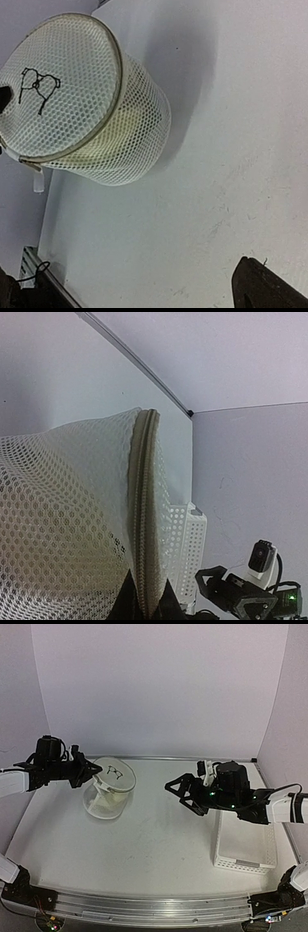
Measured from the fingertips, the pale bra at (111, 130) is 18.5 centimetres away.
